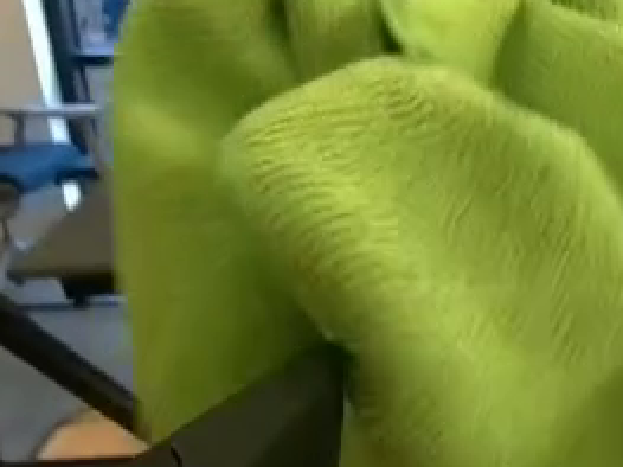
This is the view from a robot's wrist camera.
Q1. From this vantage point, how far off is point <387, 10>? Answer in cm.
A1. 13.7

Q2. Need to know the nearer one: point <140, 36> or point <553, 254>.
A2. point <553, 254>

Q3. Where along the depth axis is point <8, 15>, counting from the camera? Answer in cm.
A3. 351.4

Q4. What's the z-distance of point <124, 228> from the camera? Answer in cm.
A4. 14.7

